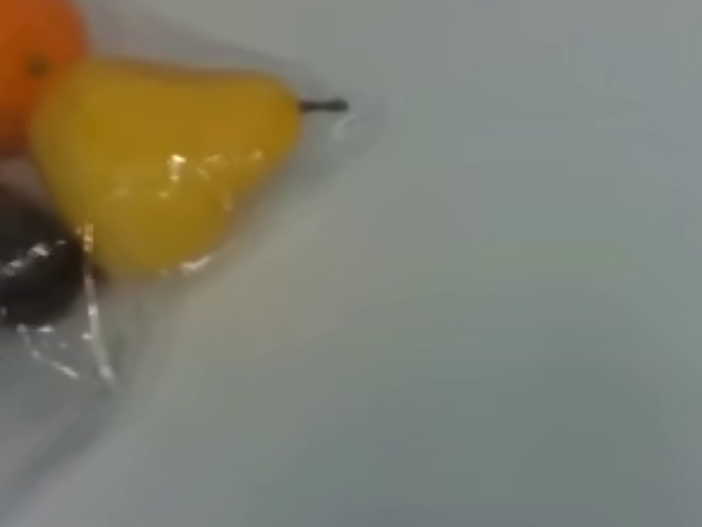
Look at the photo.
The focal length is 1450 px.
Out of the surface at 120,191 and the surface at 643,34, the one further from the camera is the surface at 643,34.
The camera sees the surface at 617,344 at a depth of 0.487 meters.
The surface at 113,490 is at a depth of 0.458 meters.
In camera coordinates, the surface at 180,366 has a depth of 0.490 meters.
